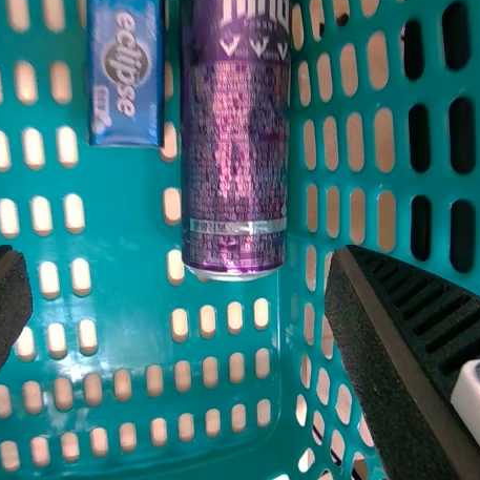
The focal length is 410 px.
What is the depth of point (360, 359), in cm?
9.2
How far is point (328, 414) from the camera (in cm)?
22.8
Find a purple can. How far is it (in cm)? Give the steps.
Location: (235, 165)
Opposite edges: (182, 127), (288, 127)
Apparent size = 288 - 182 = 106 px
Actual size ≈ 5.3 cm
Depth = focal length * actual size / apparent size = 410 * 5.3 / 106 = 20.5 cm
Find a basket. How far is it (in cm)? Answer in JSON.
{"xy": [124, 191], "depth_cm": 24.0}
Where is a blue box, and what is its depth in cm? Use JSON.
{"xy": [126, 70], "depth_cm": 20.9}
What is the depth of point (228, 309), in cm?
26.3
